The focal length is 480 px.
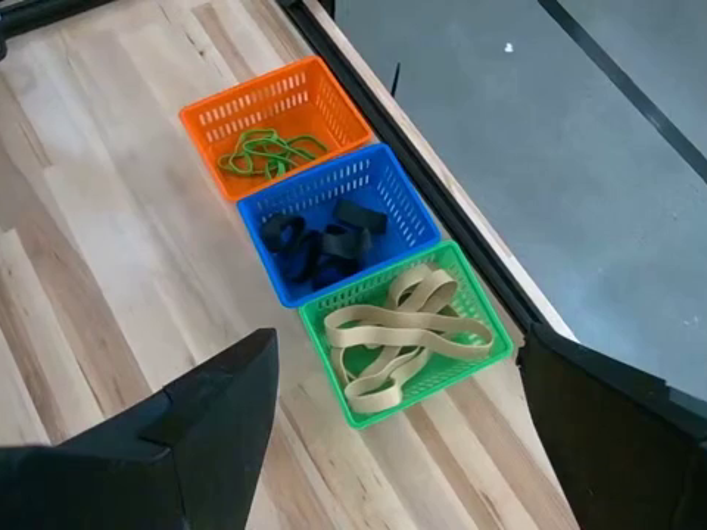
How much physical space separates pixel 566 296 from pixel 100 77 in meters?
1.30

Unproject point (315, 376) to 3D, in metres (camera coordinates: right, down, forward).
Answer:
(-0.034, 0.102, 0.439)

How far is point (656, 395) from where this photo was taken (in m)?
0.07

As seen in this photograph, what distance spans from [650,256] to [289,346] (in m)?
1.43

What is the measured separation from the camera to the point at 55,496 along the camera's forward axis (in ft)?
0.13

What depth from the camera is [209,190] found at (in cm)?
49.2

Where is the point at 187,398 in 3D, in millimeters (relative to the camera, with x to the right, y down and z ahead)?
(-24, 20, 71)

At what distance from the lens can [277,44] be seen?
0.56 m

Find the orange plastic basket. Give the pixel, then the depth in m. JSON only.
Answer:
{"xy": [265, 119], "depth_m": 0.515}

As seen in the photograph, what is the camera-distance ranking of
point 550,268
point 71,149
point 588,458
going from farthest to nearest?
point 550,268 > point 71,149 > point 588,458

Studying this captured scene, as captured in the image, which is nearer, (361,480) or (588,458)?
(588,458)

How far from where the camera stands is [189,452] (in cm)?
6.2

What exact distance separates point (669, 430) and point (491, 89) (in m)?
1.76

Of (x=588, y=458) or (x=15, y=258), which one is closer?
(x=588, y=458)

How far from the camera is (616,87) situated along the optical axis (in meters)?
1.69

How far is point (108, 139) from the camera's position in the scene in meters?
0.50

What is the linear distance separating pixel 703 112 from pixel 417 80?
1.03 m

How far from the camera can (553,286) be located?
1417 mm
